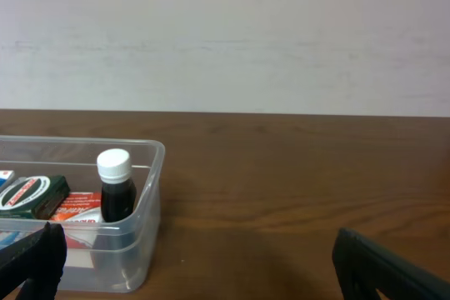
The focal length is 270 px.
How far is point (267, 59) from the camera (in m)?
0.547
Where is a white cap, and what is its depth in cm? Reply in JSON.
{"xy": [113, 162], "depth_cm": 23.7}
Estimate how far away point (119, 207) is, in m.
0.249
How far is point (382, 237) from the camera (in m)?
0.310
